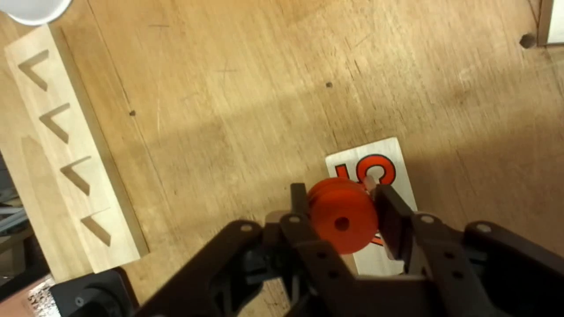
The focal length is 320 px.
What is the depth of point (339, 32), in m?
0.239
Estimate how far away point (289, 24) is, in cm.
24.5
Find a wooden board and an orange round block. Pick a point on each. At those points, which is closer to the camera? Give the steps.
Wooden board: pixel (83, 175), depth ≈ 28.4 cm
Orange round block: pixel (343, 216), depth ≈ 15.9 cm
Depths: 15.9 < 28.4
Closer: orange round block
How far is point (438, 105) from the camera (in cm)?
23.1
